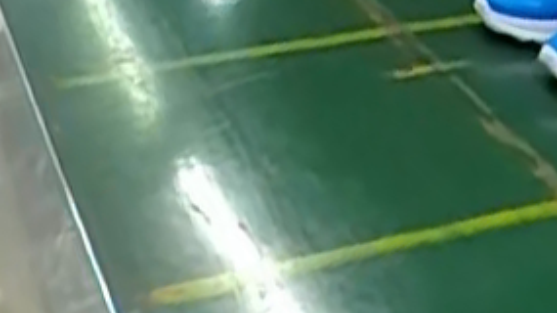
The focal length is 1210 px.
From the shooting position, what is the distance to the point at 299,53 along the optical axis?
1167 millimetres

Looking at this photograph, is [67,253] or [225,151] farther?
[225,151]

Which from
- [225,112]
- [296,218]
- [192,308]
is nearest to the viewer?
[192,308]

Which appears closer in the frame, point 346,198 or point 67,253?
point 67,253

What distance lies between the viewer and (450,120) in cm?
104.5

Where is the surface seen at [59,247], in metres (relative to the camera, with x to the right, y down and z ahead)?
(-0.157, 0.065, 0.881)

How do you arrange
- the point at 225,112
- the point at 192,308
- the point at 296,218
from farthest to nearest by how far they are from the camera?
the point at 225,112, the point at 296,218, the point at 192,308

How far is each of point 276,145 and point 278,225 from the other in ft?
0.33

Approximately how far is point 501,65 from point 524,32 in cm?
5.1

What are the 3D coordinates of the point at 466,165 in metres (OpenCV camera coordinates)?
(0.153, 0.007, 0.982)

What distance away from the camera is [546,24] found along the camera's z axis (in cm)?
113.7

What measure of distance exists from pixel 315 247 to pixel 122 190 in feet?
0.58

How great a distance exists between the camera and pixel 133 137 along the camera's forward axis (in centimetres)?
104.2

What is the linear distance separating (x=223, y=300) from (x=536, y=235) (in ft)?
0.81

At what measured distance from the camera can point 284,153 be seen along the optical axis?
3.324 feet

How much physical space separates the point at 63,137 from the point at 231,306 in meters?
0.26

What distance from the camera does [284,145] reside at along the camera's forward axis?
101.9 centimetres

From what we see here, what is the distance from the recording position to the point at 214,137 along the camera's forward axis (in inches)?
40.67

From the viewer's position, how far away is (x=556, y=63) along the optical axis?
42.69 inches

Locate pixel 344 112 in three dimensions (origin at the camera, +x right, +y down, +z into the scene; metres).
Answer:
(0.059, -0.039, 1.065)

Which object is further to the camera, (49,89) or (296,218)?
(49,89)

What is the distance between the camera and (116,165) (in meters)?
1.02

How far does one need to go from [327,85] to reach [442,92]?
10.6 cm
